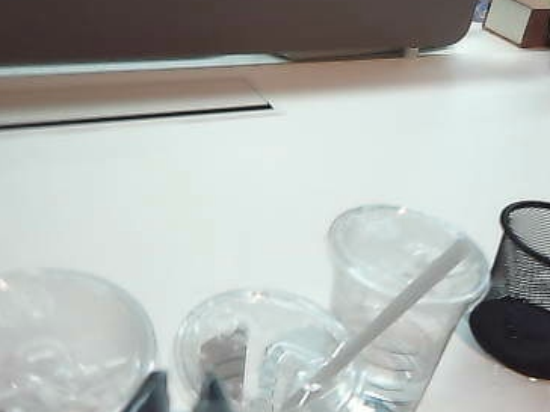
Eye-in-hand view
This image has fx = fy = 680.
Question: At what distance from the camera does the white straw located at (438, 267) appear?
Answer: Approx. 292 mm.

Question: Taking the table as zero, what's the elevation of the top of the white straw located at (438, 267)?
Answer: Approx. 192 mm.

